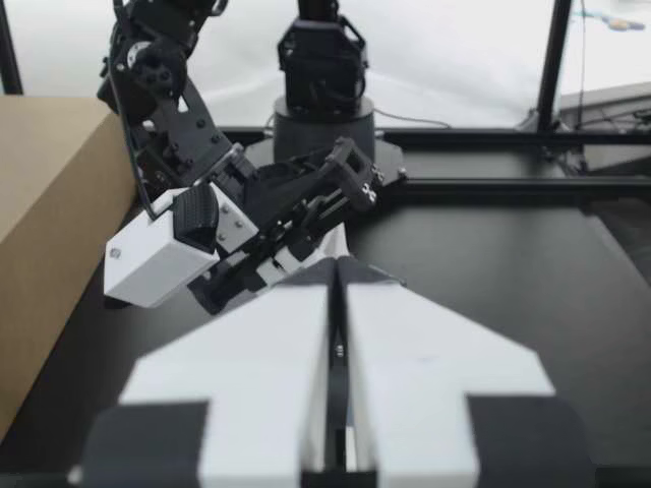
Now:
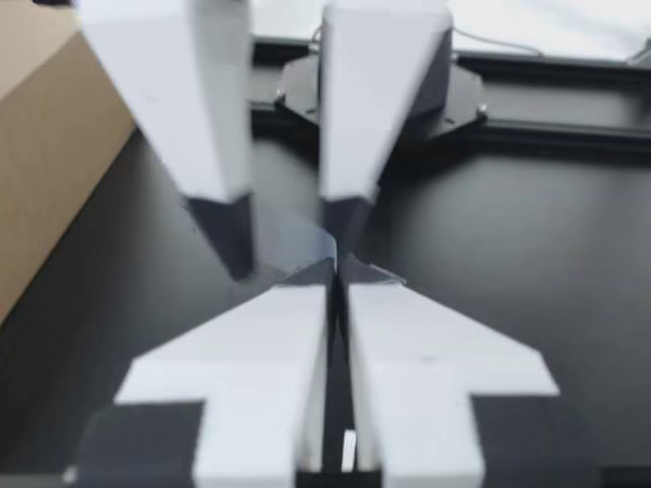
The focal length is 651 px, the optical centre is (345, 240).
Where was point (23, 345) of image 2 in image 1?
[75, 360]
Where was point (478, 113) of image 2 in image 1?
[399, 174]
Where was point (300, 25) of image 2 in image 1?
[254, 117]
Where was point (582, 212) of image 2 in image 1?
[481, 240]
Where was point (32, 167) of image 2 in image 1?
[71, 232]
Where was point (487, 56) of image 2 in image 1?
[406, 131]
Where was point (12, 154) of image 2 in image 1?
[60, 222]
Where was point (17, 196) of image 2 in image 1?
[63, 253]
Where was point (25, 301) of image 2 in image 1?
[70, 332]
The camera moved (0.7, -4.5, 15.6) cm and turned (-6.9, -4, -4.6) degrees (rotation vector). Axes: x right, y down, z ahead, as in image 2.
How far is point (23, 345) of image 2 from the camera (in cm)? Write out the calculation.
In image 1: (75, 360)
Lens distortion: small
With the camera's turn undone = (75, 360) rotated by (6.9, 4, 4.6) degrees = (125, 259)
Parallax in x = 125 - 23 = 102 px
Pixels from centre = 125 - 345 = -220 px
Depth = (focal length × move right - pixels from centre × move ahead) / parallax = (651 × 0.7 - (-220) × 15.6) / 102 = (455.7 - (-3432)) / 102 = 3887.7 / 102 = 38.1 cm
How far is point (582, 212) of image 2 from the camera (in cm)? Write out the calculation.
In image 1: (481, 240)
Lens distortion: small
With the camera's turn undone = (481, 240) rotated by (6.9, 4, 4.6) degrees = (533, 174)
Parallax in x = 533 - 582 = -49 px
Pixels from centre = 533 - 345 = 188 px
Depth = (focal length × move right - pixels from centre × move ahead) / parallax = (651 × 0.7 - 188 × 15.6) / (-49) = (455.7 - 2932.8) / (-49) = -2477.1 / (-49) = 50.6 cm
